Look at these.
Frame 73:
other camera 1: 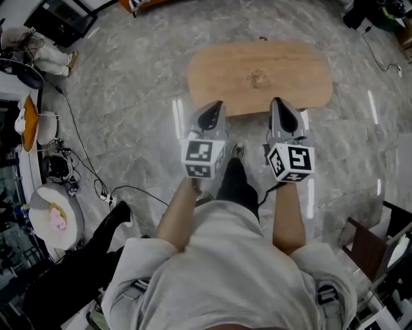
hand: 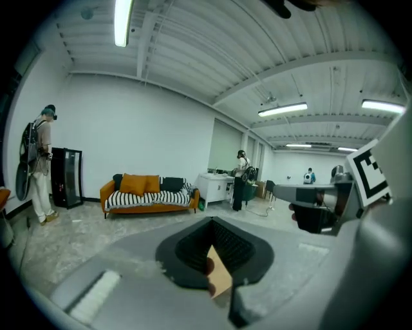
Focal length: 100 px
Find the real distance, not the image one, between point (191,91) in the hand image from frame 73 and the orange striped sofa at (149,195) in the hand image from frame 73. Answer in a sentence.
Measured in 3D, the distance from point (191,91) in the hand image from frame 73 to the orange striped sofa at (149,195) in the hand image from frame 73 is 2.37 m.
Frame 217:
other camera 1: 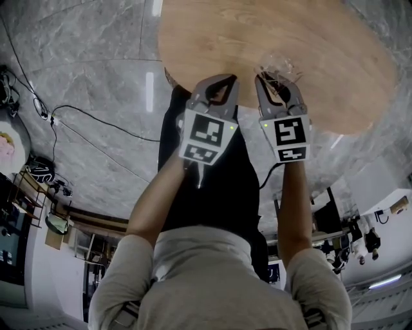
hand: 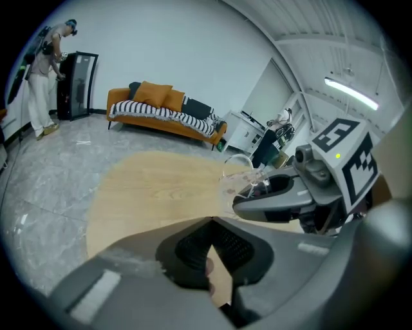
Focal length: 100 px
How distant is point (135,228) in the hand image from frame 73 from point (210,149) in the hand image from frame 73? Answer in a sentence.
The actual distance between point (210,149) in the hand image from frame 73 and point (135,228) in the hand image from frame 73 is close to 2.48 m.
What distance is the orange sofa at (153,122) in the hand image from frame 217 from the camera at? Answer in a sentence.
The z-distance from the camera to the orange sofa at (153,122) in the hand image from frame 217 is 1.06 m.
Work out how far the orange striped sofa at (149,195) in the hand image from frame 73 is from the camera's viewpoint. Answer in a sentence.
Looking through the camera, the orange striped sofa at (149,195) in the hand image from frame 73 is about 1.49 m away.
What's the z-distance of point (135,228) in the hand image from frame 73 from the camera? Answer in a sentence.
Along the camera's viewing axis, point (135,228) in the hand image from frame 73 is 1.08 m out.
